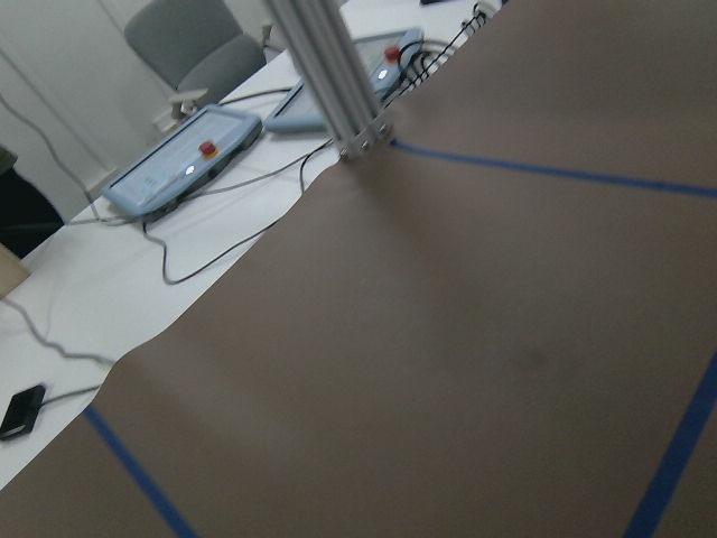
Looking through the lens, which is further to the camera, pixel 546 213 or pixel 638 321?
pixel 546 213

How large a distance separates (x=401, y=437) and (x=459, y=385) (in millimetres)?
48

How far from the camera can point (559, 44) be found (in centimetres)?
54.2

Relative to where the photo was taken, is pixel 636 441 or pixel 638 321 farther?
pixel 638 321

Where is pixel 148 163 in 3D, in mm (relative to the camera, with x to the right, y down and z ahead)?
(-364, -187, 901)

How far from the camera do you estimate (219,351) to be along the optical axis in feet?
1.422

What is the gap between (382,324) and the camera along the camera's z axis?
0.381m

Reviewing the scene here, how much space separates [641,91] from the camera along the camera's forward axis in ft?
1.457

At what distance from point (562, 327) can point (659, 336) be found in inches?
2.05

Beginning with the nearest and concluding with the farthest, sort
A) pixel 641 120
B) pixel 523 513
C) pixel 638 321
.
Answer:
pixel 523 513 → pixel 638 321 → pixel 641 120

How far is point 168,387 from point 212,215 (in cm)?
38.9

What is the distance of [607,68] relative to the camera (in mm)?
482

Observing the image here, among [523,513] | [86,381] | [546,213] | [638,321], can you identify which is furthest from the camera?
[86,381]

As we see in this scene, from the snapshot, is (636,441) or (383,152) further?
(383,152)

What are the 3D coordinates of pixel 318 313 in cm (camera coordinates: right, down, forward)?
(-3.2, 3.4, 41.7)

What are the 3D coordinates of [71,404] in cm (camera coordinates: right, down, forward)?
(-31.0, 14.4, 56.0)

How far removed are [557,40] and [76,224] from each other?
0.811m

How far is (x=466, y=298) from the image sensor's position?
36.6 centimetres

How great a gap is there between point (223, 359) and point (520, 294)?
0.783ft

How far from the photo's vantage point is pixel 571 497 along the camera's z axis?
256mm

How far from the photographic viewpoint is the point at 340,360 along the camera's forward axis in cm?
37.4

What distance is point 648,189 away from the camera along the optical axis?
1.210 ft
